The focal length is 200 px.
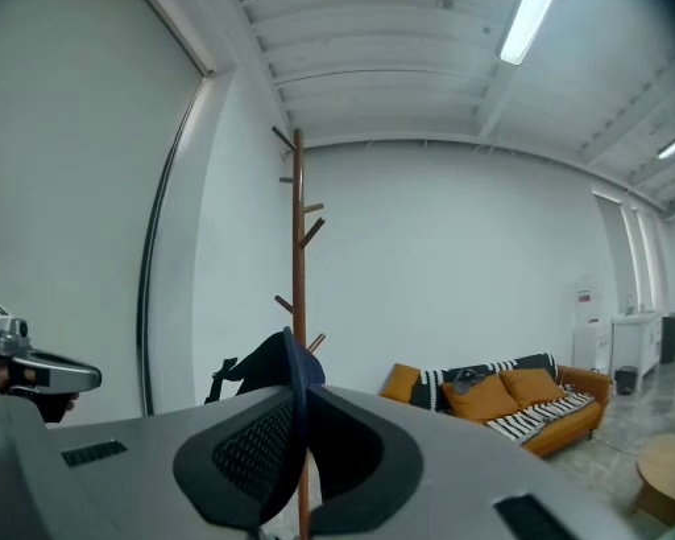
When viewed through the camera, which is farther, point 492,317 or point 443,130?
point 443,130

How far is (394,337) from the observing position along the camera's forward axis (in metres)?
1.422

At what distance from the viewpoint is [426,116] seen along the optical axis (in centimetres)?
153.5

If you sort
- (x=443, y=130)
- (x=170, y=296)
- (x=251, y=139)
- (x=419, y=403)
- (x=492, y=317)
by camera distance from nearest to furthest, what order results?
(x=170, y=296) → (x=251, y=139) → (x=419, y=403) → (x=492, y=317) → (x=443, y=130)

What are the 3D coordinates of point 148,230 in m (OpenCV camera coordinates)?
(-0.727, -0.171, 0.569)

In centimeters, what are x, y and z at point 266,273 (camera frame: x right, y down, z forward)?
(-44.4, 2.2, 120.1)

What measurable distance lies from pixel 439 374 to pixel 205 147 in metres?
1.923

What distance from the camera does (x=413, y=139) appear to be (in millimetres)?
1617

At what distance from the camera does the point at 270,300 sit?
1243 millimetres

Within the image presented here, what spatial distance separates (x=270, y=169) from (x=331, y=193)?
1.803 feet

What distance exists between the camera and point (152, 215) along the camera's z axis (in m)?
0.583

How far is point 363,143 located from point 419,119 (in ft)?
1.876

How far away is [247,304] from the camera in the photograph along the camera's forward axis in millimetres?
920

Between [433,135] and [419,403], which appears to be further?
[433,135]

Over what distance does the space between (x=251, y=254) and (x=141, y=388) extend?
31.52 inches

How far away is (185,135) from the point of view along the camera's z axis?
69.6 cm

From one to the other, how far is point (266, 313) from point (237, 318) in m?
0.352

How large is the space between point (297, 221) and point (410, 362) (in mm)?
1356

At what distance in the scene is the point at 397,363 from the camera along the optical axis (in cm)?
138.2

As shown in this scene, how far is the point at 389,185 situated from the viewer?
164.6 centimetres

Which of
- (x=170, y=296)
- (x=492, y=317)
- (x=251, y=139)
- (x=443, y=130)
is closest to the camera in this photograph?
(x=170, y=296)

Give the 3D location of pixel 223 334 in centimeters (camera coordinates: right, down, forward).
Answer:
(-45.3, 25.7, 68.8)

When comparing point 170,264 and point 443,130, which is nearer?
point 170,264
